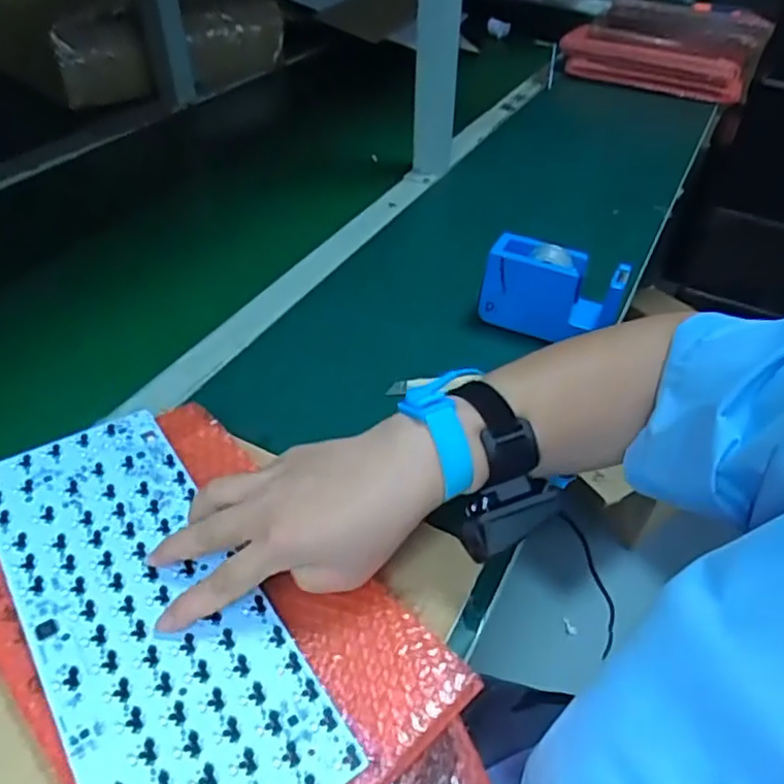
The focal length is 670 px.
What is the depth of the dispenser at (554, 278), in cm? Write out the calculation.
Edges: (484, 275), (620, 311)
Actual size: about 13.4 cm
Apparent size = sqrt((620 - 484)^2 + (311 - 275)^2) = 141 px
Distance from the camera = focal length * actual size / apparent size = 670 * 13.4 / 141 = 63.7 cm
